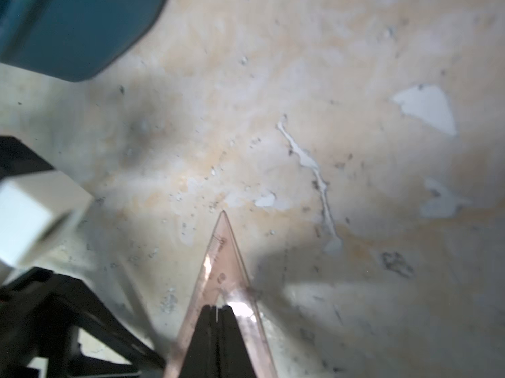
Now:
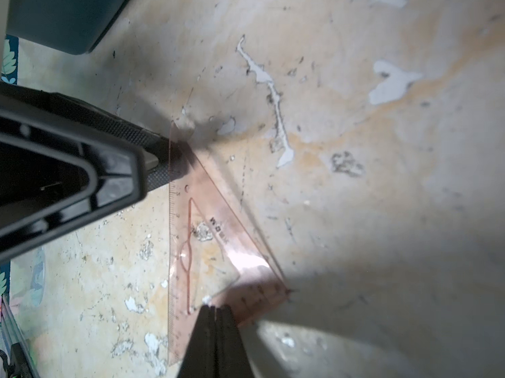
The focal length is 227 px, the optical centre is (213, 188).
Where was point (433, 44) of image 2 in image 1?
[483, 176]
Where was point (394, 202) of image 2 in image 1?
[443, 307]
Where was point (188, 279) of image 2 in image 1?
hidden
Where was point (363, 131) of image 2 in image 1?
[413, 238]
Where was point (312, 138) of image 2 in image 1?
[362, 233]
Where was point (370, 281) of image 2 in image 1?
[420, 373]
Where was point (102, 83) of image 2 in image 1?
[107, 117]
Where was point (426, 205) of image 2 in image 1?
[474, 315]
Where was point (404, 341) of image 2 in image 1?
out of view
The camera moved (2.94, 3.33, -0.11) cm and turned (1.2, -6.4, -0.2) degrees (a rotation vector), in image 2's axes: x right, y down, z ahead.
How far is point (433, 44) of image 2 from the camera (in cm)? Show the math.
Same point in image 1: (483, 176)
Lens distortion: small, but non-square pixels can throw off triangulation
Estimated depth ≈ 5.8 cm
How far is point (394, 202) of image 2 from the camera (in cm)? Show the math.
Same point in image 1: (443, 307)
Lens distortion: small, but non-square pixels can throw off triangulation
Estimated depth ≈ 6.3 cm
